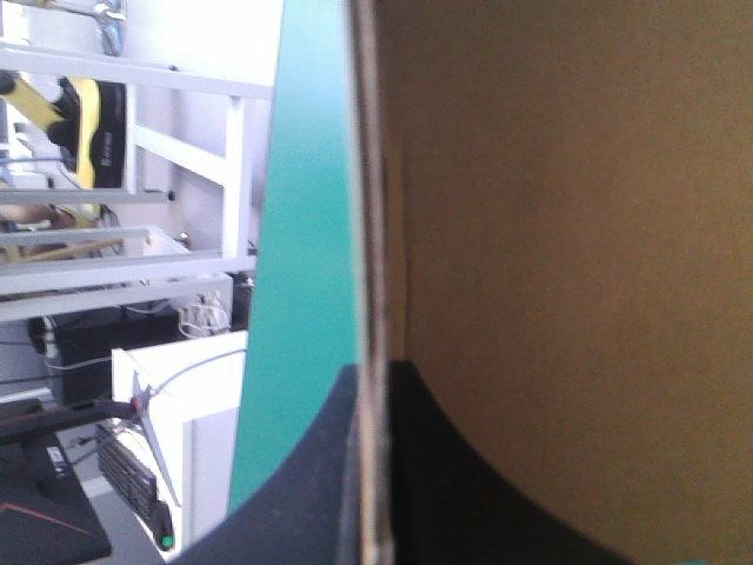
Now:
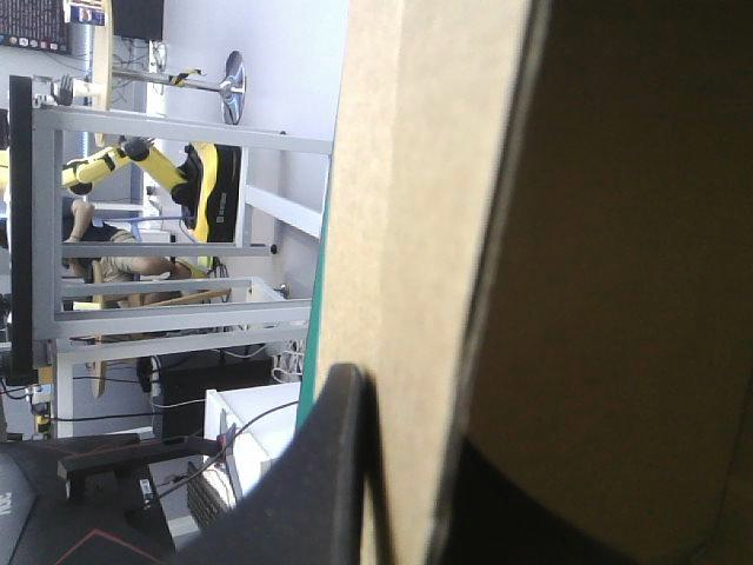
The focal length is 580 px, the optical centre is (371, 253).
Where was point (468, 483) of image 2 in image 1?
on the gripper
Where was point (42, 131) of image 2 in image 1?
out of view
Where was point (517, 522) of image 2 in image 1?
on the gripper
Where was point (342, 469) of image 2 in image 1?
on the gripper
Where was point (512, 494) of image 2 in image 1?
on the gripper
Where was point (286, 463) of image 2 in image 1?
on the gripper
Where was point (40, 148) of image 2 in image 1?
out of view
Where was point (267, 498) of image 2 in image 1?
on the gripper
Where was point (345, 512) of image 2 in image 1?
on the gripper
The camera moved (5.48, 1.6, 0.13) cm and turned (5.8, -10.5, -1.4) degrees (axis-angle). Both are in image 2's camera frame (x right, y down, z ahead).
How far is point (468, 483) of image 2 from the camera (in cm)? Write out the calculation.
In image 1: it moves with the camera, so can't triangulate
Depth ≈ 7.4 cm
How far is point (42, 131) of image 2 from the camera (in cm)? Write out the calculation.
In image 1: out of view, so can't triangulate
Depth ≈ 118.5 cm
